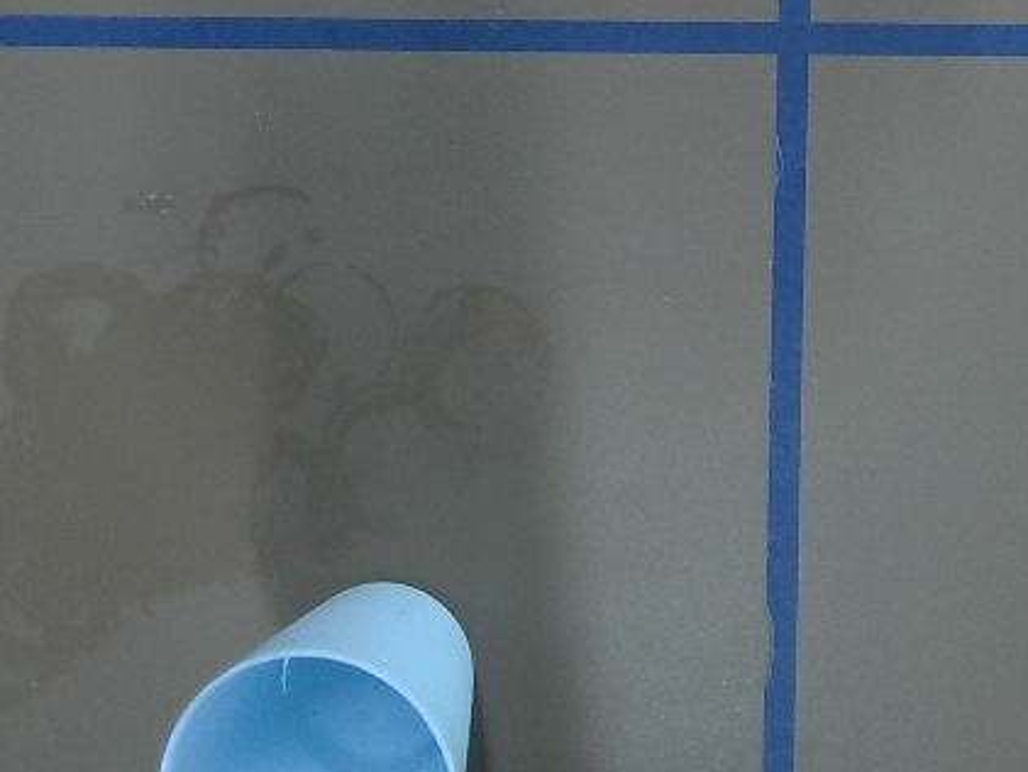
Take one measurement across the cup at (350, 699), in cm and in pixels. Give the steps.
Physical size ≈ 7.4 cm
Edges: (194, 699), (470, 699)
Size in the image = 470 − 194 = 276 px
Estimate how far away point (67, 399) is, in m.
0.363
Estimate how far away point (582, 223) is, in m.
0.357
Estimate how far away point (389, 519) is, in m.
0.362
